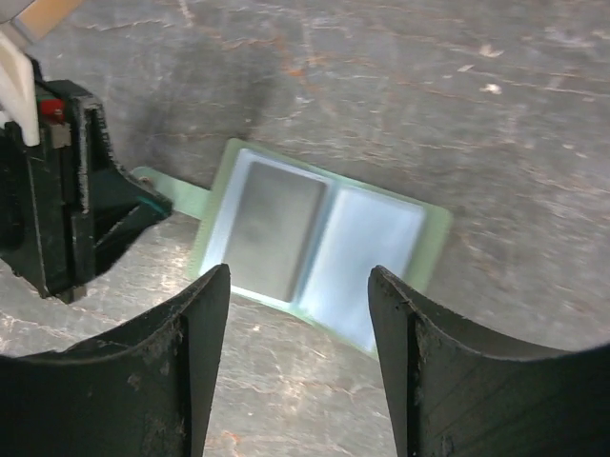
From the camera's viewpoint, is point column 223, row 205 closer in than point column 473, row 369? No
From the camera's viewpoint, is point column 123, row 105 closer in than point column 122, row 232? No
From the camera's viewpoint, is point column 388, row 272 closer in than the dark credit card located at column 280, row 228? Yes
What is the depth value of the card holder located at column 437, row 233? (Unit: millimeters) Roughly 260 mm
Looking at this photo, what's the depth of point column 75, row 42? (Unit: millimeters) Roughly 260 mm
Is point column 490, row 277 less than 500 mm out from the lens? Yes
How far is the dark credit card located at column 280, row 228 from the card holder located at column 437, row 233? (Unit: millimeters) Roughly 109 mm
